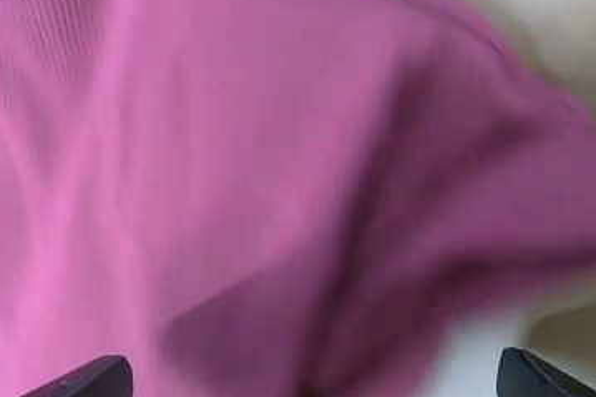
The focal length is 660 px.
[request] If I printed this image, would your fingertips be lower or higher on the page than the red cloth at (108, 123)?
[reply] lower
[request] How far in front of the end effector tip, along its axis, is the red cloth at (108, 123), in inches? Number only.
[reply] 2.4
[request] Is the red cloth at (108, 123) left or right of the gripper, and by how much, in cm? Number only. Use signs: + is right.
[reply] -5.4
